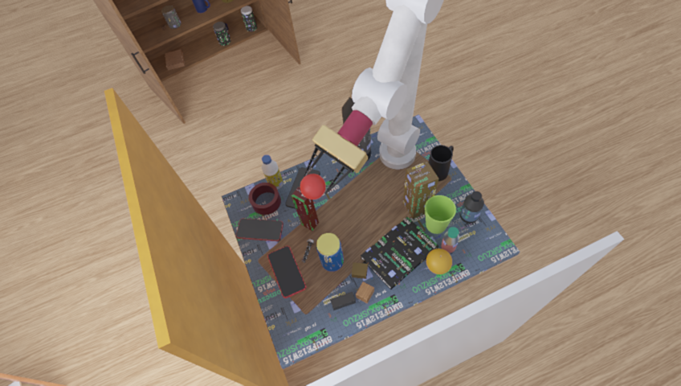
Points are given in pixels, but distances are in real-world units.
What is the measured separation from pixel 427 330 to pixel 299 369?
3.587 feet

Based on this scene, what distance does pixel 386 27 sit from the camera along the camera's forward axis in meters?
2.766

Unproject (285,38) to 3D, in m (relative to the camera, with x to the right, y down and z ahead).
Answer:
(-0.337, -0.948, 2.611)

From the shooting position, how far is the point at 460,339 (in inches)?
41.93

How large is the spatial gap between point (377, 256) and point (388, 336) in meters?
0.649

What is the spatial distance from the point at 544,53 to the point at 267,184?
2.005m

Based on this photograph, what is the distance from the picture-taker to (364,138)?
1384 mm

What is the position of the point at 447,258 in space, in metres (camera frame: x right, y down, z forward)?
(0.309, 0.188, 1.226)

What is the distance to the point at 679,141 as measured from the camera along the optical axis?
84.83 inches

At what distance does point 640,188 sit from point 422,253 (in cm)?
142.6

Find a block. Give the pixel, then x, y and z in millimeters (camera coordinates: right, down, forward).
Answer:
(364, 292), at (70, 285, 1223)

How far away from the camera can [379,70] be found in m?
1.035

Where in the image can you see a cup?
[438, 212]

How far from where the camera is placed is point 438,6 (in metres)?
1.012

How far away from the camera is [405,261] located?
1.276 meters

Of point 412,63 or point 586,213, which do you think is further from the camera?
point 586,213

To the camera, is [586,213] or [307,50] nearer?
[586,213]

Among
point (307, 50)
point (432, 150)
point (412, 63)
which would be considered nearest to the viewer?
point (412, 63)

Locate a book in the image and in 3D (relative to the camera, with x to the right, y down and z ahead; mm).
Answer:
[398, 252], at (177, 182, 1292)

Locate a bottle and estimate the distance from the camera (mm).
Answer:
(271,171), 1378 mm

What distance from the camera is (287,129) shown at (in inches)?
94.44
